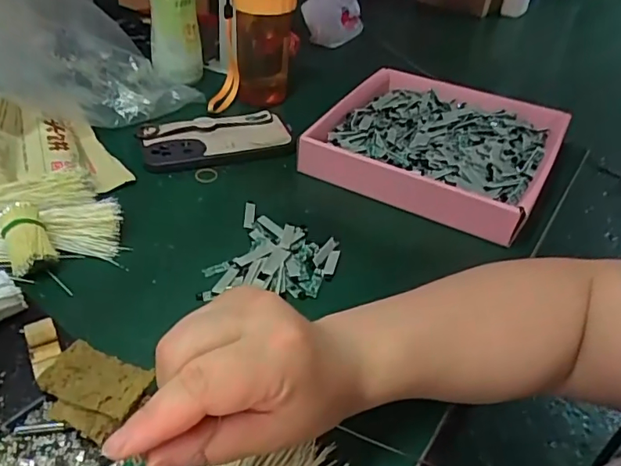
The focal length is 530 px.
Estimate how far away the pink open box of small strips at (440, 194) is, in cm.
54.8
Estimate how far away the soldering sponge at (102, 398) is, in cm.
31.3
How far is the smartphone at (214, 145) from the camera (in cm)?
55.4
